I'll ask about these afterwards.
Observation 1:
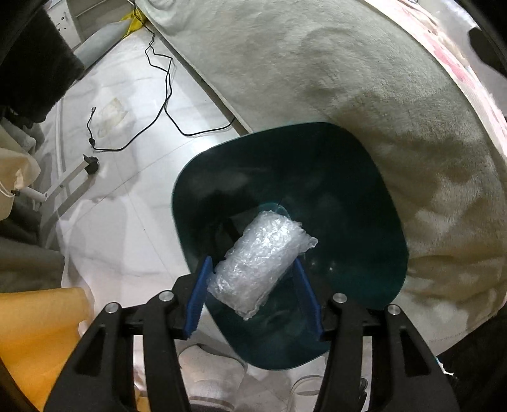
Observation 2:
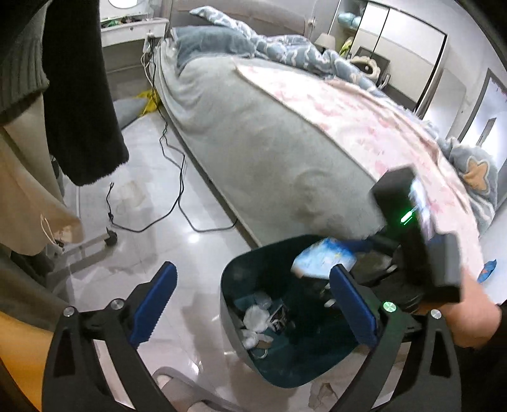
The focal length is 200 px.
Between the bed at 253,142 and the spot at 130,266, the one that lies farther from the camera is the spot at 130,266.
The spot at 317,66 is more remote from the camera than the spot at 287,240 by 45.9cm.
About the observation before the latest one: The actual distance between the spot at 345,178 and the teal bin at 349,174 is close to 0.9cm.
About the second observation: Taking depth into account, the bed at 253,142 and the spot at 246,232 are 32.8cm apart.
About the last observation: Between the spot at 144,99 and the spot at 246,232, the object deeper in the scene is the spot at 144,99.
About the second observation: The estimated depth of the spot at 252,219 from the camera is 49.9cm.
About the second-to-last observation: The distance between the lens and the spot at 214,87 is 39.4cm.
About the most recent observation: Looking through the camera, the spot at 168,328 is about 41.2cm away.
